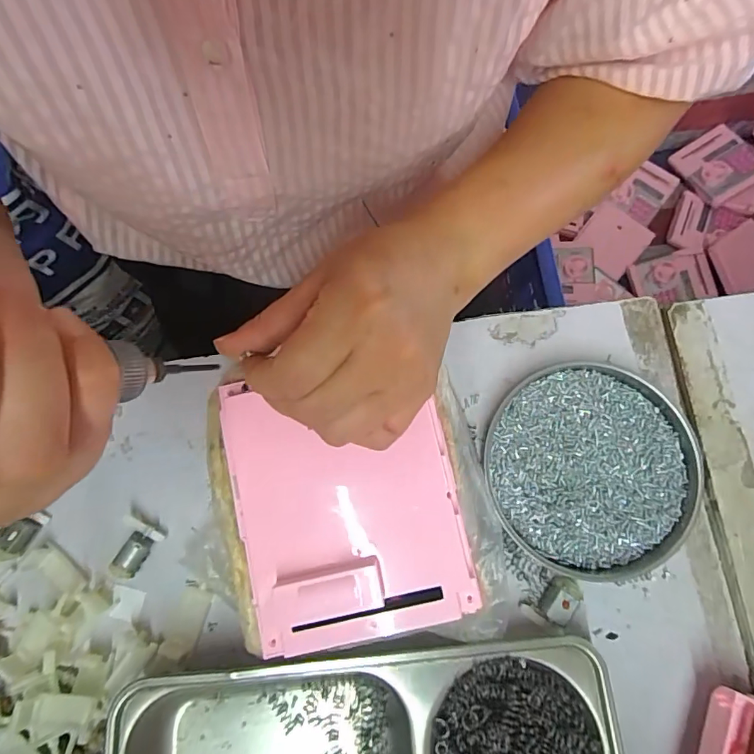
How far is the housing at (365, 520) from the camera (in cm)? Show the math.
Endpoints: (240, 383), (291, 656)
Physical span ≈ 16.3 cm
Span in the image = √((291 − 240)² + (656 − 383)²) = 278 px
Focal length ≈ 470 px
Distance = focal length × physical span ÷ span in the image = 470 × 16.3 ÷ 278 = 27.6 cm
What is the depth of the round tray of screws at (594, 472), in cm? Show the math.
Endpoints: (484, 471), (704, 471)
Physical span ≈ 14.6 cm
Span in the image = 704 − 484 = 220 px
Distance = focal length × physical span ÷ span in the image = 470 × 14.6 ÷ 220 = 31.2 cm
